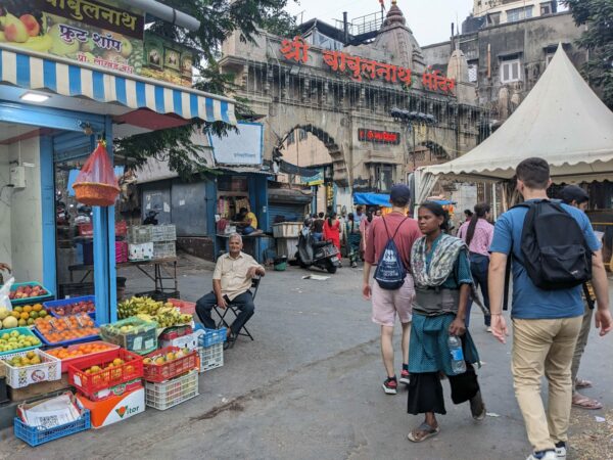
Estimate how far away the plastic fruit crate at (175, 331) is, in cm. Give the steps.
Opposite edges: (158, 337), (192, 326)
Physical span ≈ 36.6 cm
Span in the image = √((192 - 158)² + (337 - 326)²) = 36 px
Focal length ≈ 460 px
Distance = focal length × physical span / span in the image = 460 × 36.6 / 36 = 467.7 cm
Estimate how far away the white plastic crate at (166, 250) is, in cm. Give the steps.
Opposite edges: (153, 249), (176, 249)
Physical span ≈ 37.2 cm
Span in the image = 176 - 153 = 23 px
Distance = focal length × physical span / span in the image = 460 × 37.2 / 23 = 744.0 cm
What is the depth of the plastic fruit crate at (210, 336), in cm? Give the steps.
Opposite edges: (197, 338), (226, 336)
Physical span ≈ 30.3 cm
Span in the image = √((226 - 197)² + (338 - 336)²) = 29 px
Distance = focal length × physical span / span in the image = 460 × 30.3 / 29 = 480.6 cm
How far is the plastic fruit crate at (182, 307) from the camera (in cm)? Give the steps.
Opposite edges: (168, 301), (195, 307)
Physical span ≈ 34.7 cm
Span in the image = √((195 - 168)² + (307 - 301)²) = 28 px
Distance = focal length × physical span / span in the image = 460 × 34.7 / 28 = 570.1 cm
